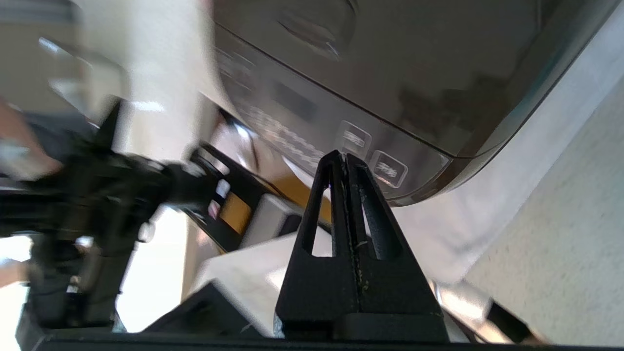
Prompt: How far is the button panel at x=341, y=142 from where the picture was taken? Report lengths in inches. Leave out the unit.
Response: 8.0

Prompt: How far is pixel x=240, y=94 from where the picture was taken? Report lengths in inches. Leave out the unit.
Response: 10.1

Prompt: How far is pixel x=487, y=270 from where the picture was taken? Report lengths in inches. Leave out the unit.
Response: 14.9

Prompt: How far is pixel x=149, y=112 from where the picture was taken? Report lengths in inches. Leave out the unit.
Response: 33.6

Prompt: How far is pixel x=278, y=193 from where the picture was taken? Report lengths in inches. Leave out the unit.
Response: 22.4

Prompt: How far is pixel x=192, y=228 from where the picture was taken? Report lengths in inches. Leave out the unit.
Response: 34.5

